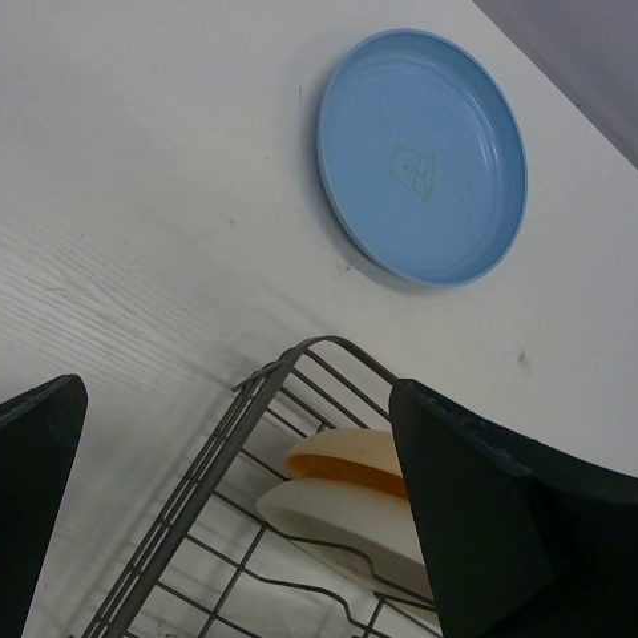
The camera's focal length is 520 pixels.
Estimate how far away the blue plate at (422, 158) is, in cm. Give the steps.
Actual size ~ 19.6 cm
Edges: (422, 32), (422, 282)
Size in the image = 282 - 32 = 250 px
Distance = focal length * actual size / size in the image = 520 * 19.6 / 250 = 40.8 cm
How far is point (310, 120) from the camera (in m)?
0.38
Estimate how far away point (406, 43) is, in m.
0.40
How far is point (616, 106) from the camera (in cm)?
52.7
